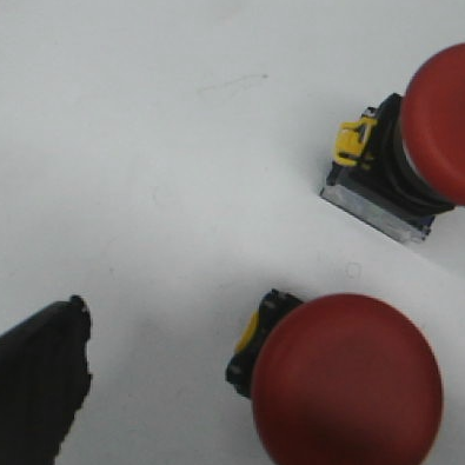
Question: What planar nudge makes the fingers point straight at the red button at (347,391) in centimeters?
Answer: Pointing the fingers straight at the red button at (347,391) calls for a shift of 1.2 cm right and 0.3 cm down.

